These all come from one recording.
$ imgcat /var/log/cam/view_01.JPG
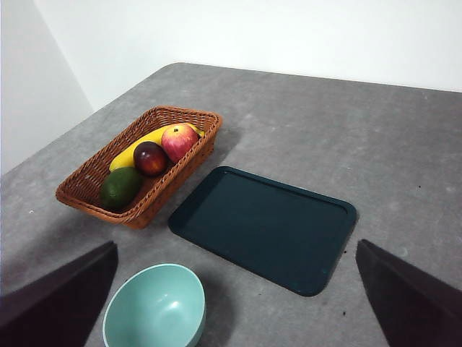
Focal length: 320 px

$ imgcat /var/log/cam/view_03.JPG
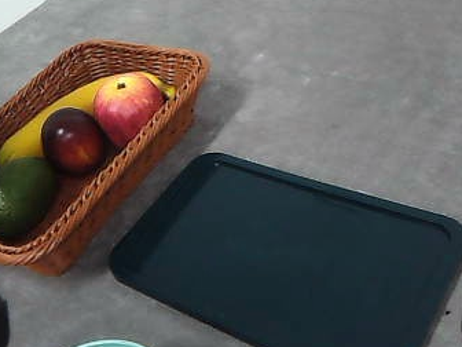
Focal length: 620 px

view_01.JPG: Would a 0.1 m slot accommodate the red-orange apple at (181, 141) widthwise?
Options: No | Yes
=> Yes
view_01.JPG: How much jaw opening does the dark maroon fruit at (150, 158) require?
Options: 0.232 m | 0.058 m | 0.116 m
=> 0.058 m
